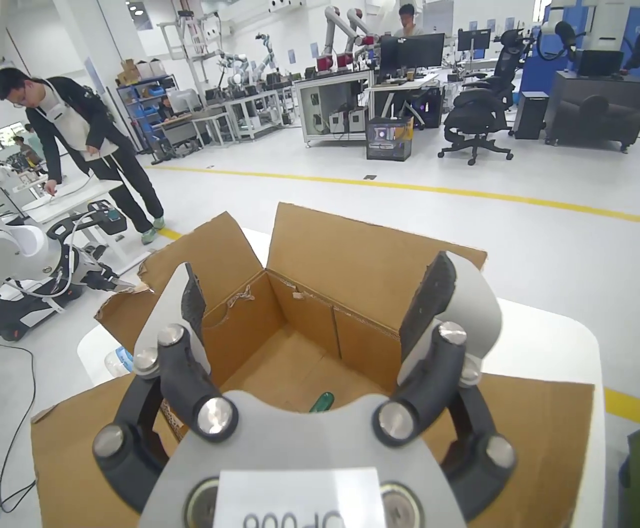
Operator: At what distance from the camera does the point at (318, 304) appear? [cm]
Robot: 36.0 centimetres
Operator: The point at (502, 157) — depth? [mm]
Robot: 2333 millimetres
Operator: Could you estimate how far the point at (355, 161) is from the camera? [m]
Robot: 2.936 metres
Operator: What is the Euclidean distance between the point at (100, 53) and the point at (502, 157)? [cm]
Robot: 682.8 centimetres
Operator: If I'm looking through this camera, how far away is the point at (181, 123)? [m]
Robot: 4.971 metres
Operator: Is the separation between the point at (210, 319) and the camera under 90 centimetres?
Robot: Yes
